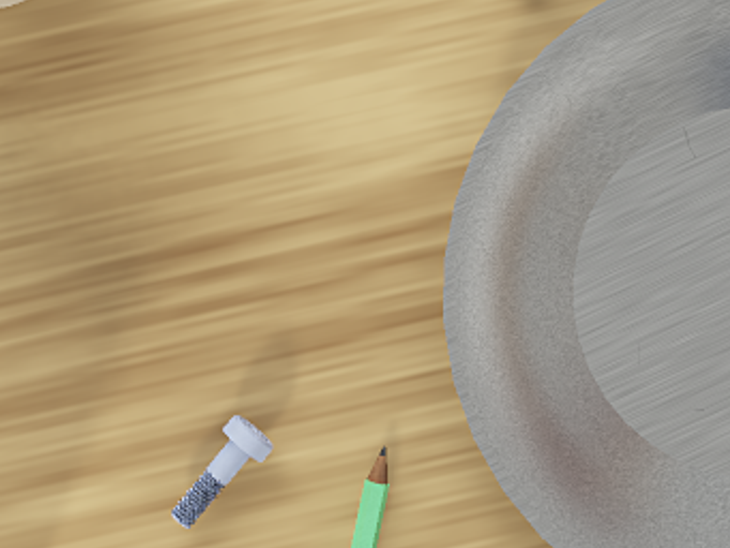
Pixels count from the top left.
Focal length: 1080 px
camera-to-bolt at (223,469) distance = 32 centimetres
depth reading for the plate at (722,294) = 34 centimetres
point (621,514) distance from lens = 33 centimetres
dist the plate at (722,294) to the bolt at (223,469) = 16 centimetres
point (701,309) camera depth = 34 centimetres
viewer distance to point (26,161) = 32 centimetres
